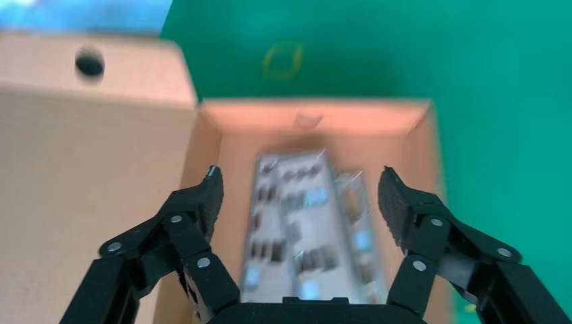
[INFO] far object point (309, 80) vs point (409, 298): Point (309, 80).
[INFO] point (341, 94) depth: 28 cm.
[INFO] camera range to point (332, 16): 31 cm.
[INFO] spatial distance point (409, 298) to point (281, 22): 30 cm.
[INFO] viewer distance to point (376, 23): 30 cm.
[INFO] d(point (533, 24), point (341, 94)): 19 cm.
